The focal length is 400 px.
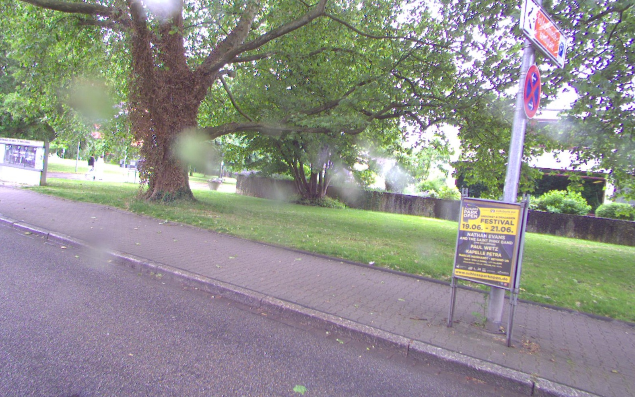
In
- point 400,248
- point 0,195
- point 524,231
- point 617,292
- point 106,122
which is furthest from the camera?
point 106,122

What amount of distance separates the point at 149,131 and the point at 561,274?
12176mm

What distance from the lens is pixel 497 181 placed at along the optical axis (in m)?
18.1

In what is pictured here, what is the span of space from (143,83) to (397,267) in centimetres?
866

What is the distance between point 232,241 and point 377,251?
3211 mm

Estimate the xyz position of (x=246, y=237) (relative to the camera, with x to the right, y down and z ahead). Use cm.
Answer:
(-168, 87, 915)

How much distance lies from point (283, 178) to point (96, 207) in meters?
18.1

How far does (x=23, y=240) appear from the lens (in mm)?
7308

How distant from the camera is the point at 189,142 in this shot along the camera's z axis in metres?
13.4

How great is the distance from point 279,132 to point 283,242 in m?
7.20

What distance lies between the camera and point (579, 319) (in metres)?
5.93

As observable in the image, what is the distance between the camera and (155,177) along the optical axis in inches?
524

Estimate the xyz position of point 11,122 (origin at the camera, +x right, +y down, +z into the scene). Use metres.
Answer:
(-21.71, -5.17, 26.89)

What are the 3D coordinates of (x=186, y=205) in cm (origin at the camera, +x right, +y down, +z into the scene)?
(-427, 21, 1265)

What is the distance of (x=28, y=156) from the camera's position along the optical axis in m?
16.0

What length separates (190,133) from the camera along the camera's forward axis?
13398mm

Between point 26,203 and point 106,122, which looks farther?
point 106,122

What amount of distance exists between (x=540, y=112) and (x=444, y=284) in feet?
10.5

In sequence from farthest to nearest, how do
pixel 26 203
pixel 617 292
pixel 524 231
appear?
pixel 26 203 > pixel 617 292 > pixel 524 231

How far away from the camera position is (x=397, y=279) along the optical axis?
708 centimetres

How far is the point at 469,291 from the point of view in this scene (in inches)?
264

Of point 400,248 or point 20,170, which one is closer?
point 400,248

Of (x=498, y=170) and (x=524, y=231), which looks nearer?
(x=524, y=231)
